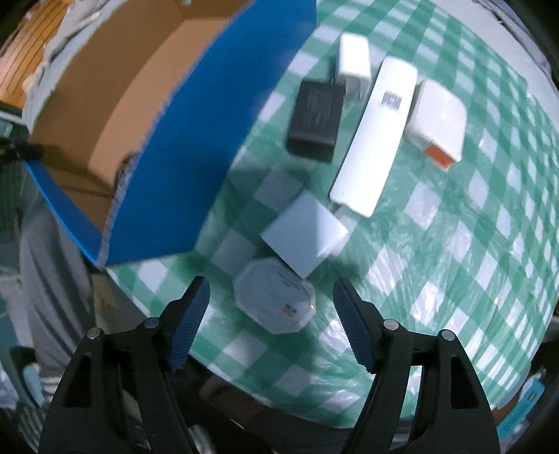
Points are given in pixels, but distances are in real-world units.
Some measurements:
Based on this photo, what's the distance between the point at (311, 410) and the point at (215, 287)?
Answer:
That's roughly 176 mm.
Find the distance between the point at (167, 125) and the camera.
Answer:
That's 88 mm.
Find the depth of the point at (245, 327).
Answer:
I'd say 182 mm.
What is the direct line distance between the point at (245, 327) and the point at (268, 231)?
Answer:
Approximately 93 mm.
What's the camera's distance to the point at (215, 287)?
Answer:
The camera is 188 mm from the point at (215, 287).
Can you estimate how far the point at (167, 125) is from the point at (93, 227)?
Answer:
Approximately 89 mm.
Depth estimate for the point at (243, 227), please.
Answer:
The depth is 188 mm.
